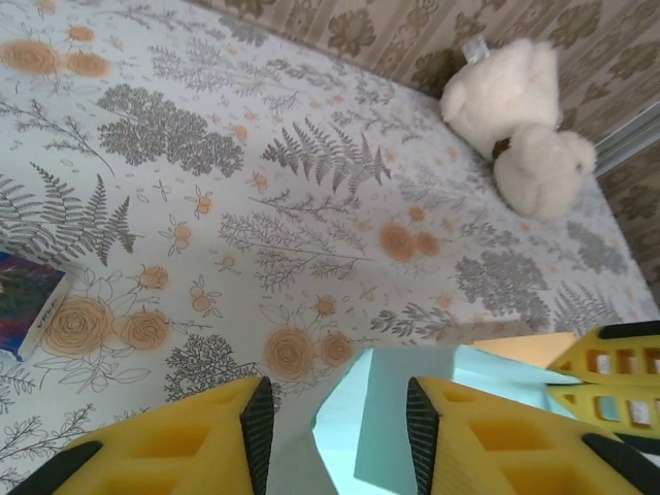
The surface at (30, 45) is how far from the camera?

About 33.7 centimeters.

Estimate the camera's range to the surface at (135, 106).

35.7 centimeters.

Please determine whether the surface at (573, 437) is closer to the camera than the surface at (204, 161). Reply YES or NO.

YES

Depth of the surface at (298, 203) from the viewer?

Close to 38.8 centimeters.

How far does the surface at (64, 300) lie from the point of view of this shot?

Depth: 26.2 centimeters.

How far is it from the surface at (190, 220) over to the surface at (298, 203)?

Roughly 10.4 centimeters.

